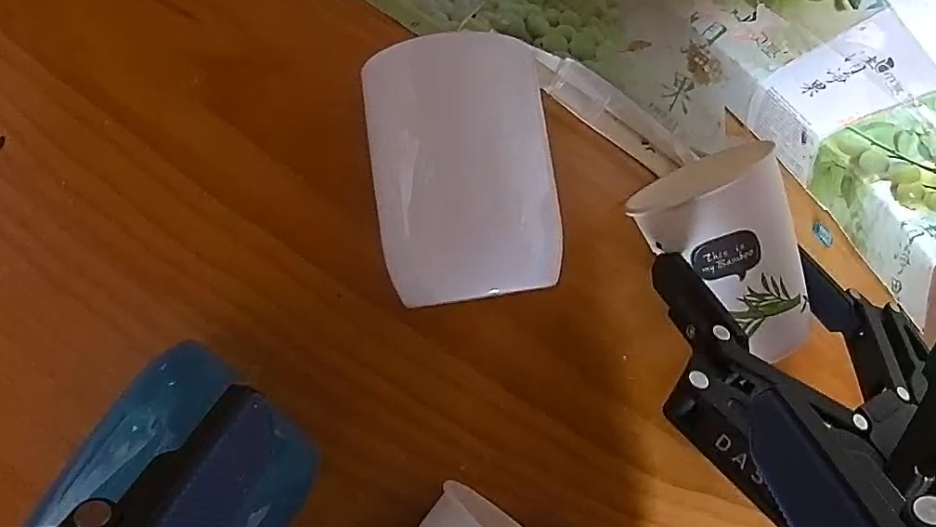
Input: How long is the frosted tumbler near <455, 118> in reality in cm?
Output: 9
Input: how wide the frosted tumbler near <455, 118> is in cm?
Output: 6
